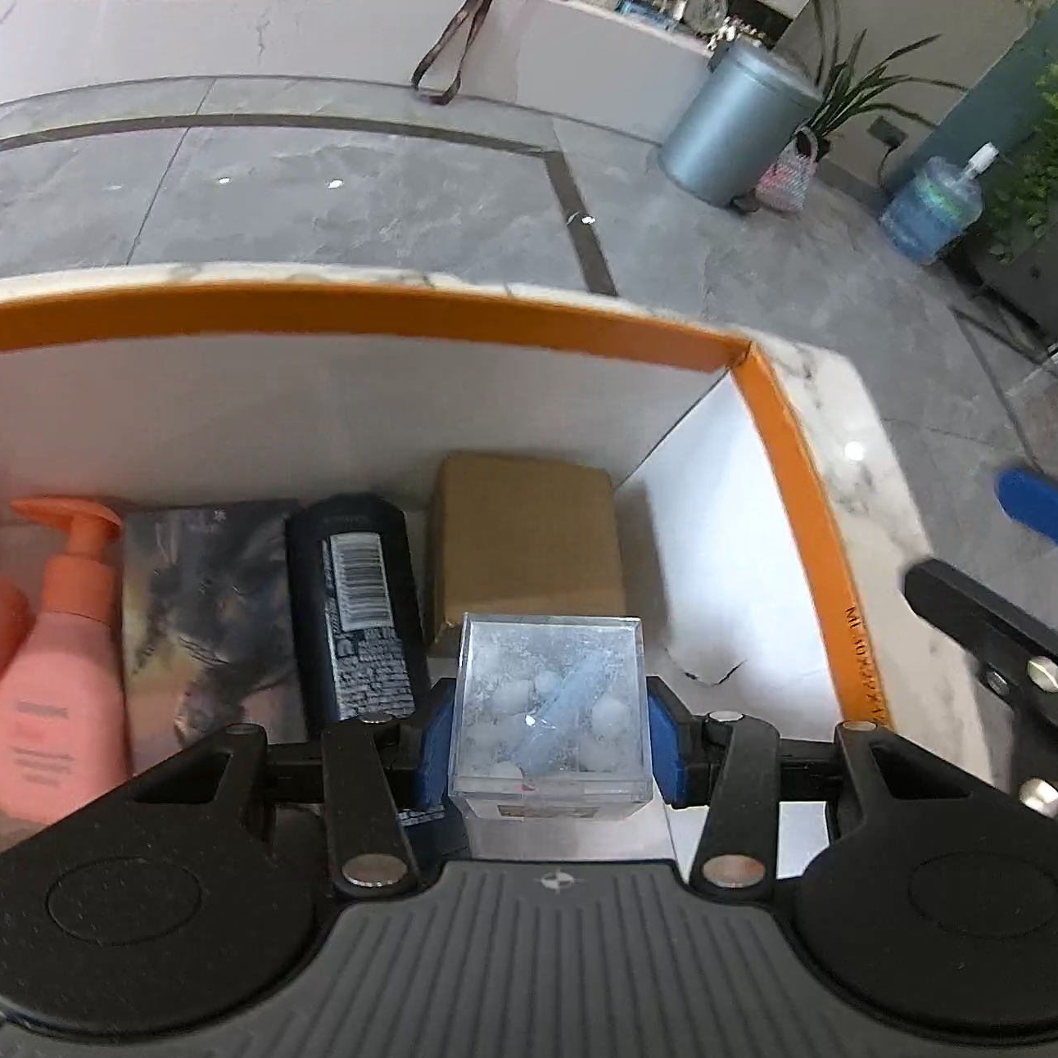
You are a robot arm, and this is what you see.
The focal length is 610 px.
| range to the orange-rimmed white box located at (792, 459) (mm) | 160 |
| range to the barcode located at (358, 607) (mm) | 175 |
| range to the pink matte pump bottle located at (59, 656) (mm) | 127 |
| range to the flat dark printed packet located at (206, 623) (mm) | 162 |
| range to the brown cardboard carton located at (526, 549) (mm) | 189 |
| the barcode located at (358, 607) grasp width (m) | 0.016 |
